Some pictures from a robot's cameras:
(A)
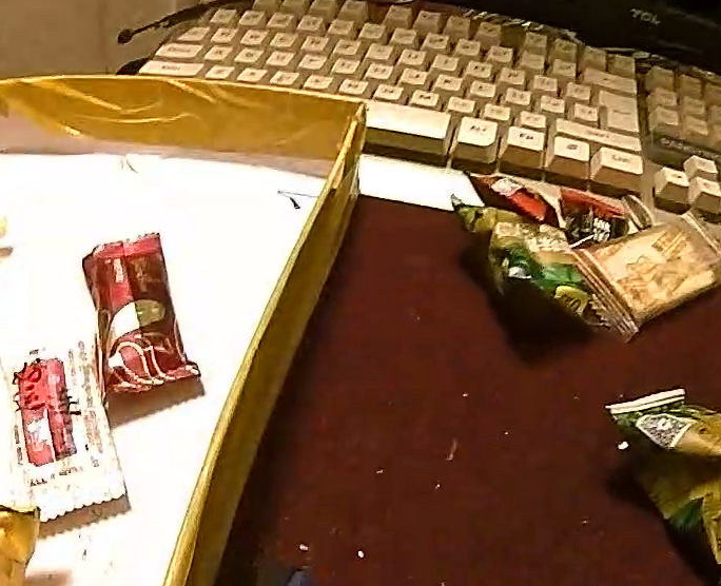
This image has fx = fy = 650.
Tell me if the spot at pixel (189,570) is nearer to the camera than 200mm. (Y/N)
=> Y
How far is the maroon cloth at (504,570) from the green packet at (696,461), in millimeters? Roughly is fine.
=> 67mm
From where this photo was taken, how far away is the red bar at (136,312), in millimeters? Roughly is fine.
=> 221mm
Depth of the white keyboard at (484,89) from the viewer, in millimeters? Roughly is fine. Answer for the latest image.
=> 337mm
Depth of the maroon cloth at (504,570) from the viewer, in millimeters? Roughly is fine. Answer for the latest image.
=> 170mm
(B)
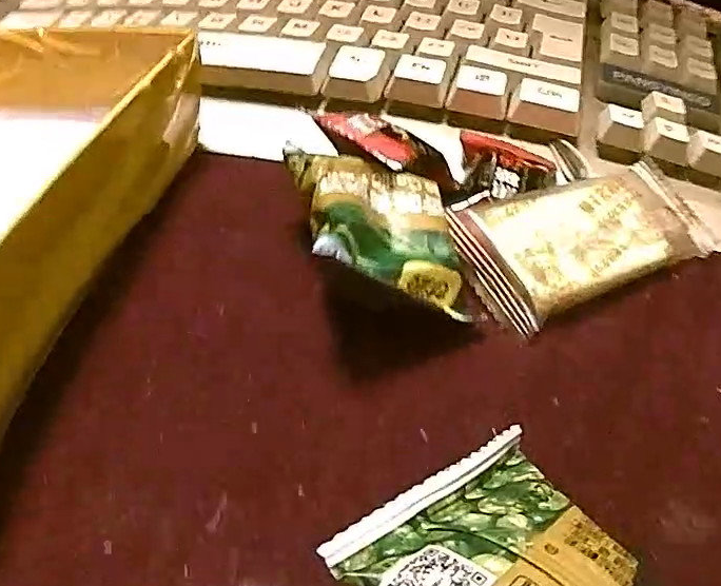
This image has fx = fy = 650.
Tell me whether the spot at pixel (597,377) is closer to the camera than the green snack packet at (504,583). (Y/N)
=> N
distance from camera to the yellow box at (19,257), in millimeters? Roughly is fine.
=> 138mm
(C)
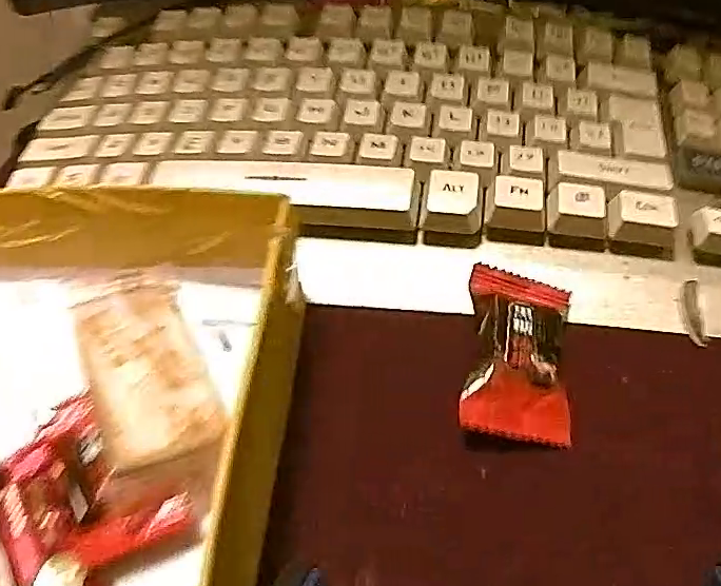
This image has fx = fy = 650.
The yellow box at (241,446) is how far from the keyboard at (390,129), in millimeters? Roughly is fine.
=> 149mm
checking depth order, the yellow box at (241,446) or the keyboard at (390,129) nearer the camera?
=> the yellow box
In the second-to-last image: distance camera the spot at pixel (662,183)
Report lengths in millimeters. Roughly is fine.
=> 217mm
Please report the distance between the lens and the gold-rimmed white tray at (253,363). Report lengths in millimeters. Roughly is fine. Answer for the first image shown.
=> 170mm
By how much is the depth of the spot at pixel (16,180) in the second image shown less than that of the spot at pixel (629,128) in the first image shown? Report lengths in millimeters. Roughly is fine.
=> 109mm
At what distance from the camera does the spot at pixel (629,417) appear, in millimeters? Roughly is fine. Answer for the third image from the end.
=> 178mm
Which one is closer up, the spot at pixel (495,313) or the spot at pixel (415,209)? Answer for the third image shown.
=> the spot at pixel (495,313)
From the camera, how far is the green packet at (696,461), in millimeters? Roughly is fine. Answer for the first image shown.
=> 169mm
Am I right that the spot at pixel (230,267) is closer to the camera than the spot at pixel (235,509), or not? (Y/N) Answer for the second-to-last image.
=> N
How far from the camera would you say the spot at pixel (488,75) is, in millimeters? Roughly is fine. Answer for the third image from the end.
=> 346mm
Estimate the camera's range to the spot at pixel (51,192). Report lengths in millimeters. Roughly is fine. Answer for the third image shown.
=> 224mm
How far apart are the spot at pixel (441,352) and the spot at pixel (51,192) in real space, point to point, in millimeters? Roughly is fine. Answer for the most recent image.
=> 158mm
